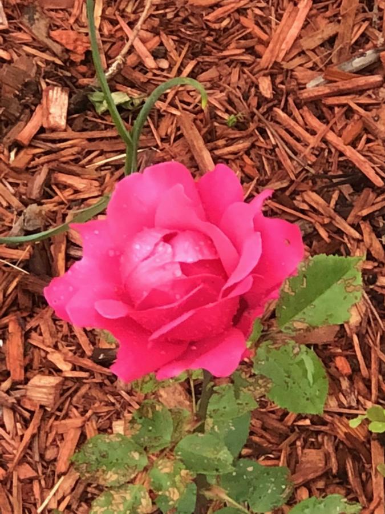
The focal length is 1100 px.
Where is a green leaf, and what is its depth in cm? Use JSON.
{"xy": [320, 292], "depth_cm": 40.2}
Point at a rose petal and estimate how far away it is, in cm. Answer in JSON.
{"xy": [146, 199], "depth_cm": 37.1}
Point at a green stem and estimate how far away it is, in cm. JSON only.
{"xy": [150, 106], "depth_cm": 49.6}
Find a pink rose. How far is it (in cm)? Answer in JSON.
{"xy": [177, 272], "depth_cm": 34.9}
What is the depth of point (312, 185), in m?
0.618
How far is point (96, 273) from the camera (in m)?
0.365
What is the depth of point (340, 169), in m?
0.622
